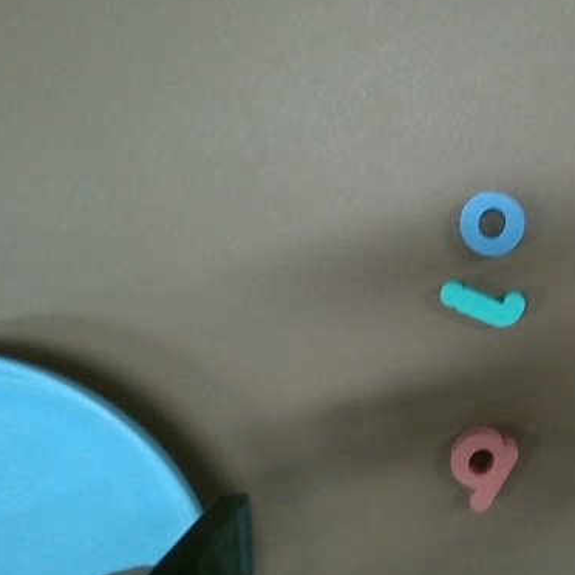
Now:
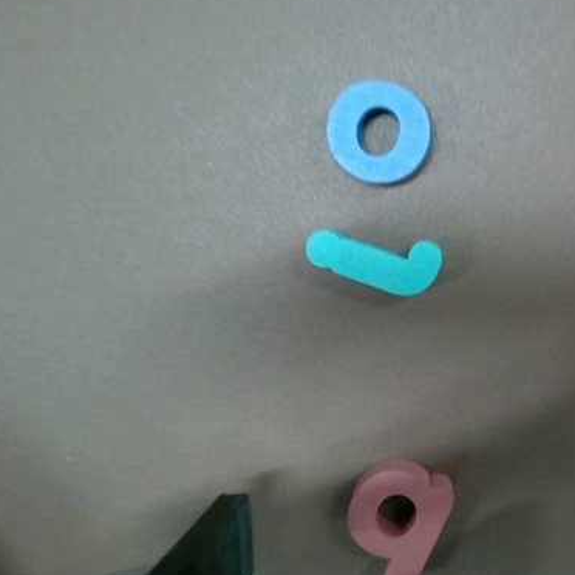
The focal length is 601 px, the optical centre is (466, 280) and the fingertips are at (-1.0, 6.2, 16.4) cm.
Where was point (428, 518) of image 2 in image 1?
[501, 465]
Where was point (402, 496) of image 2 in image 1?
[485, 450]
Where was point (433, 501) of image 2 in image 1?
[505, 454]
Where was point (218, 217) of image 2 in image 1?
[384, 268]
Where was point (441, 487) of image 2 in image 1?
[511, 446]
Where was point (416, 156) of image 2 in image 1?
[514, 241]
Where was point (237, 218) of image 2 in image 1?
[396, 269]
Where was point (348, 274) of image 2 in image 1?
[465, 311]
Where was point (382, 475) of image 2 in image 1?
[474, 437]
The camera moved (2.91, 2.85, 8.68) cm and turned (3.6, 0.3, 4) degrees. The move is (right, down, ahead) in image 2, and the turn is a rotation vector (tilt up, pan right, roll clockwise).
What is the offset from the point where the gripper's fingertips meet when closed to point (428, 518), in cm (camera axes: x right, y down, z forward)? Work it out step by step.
In image 1: (501, 465)
Lens distortion: small
With the camera's turn undone = (501, 465) rotated by (-3.6, -0.3, -4) degrees = (513, 504)
Parallax in x = 513 - 428 = 85 px
Pixels from centre = 513 - 466 = 47 px
Depth = (focal length * move right - pixels from centre * move ahead) / parallax = (601 * 2.91 - 47 * 8.68) / 85 = (1748.91 - 407.96) / 85 = 1340.95 / 85 = 15.8 cm
Right of the camera = (x - centre x) * depth / focal length = (428 - 466) * 15.8 / 601 = -1.0 cm
Down from the camera = (y - centre y) * depth / focal length = (518 - 280) * 15.8 / 601 = 6.3 cm
From the fingertips = (right, down, depth) - fingertips = (-1.0, 6.3, 15.8) - (-1.0, 6.2, 16.4) = (0.0, 0.1, -0.6) cm
Would closing now pinch that exact spot? yes
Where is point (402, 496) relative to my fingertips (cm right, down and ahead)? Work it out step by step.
In image 1: (485, 450)
Lens distortion: small
With the camera's turn undone = (485, 450) rotated by (-3.6, -0.3, -4) degrees = (496, 490)
Parallax in x = 496 - 402 = 94 px
Pixels from centre = 496 - 466 = 30 px
Depth = (focal length * move right - pixels from centre * move ahead) / parallax = (601 * 2.91 - 30 * 8.68) / 94 = (1748.91 - 260.4) / 94 = 1488.51 / 94 = 15.8 cm
Right of the camera = (x - centre x) * depth / focal length = (402 - 466) * 15.8 / 601 = -1.7 cm
Down from the camera = (y - centre y) * depth / focal length = (496 - 280) * 15.8 / 601 = 5.7 cm
From the fingertips = (right, down, depth) - fingertips = (-1.7, 5.7, 15.8) - (-1.0, 6.2, 16.4) = (-0.7, -0.5, -0.6) cm
Would closing now pinch that exact spot? yes
